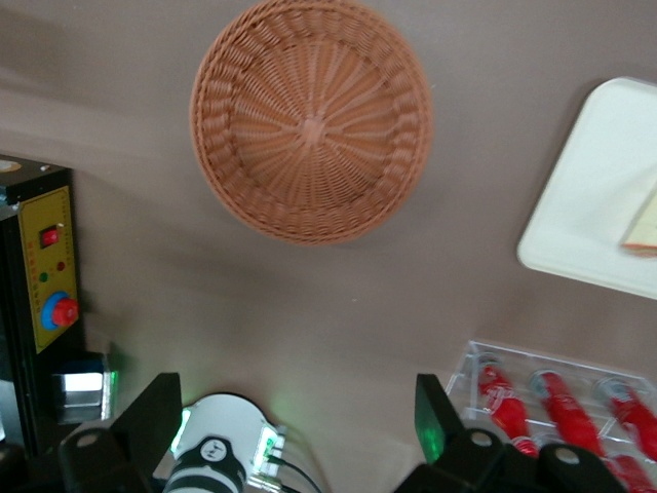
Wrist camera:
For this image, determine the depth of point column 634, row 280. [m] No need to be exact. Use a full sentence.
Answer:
Along the camera's viewing axis, point column 634, row 280 is 0.59 m out.
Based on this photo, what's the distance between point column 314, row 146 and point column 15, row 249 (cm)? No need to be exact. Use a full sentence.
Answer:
A straight line from point column 314, row 146 to point column 15, row 249 would be 40 cm long.
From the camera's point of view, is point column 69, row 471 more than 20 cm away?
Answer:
No.
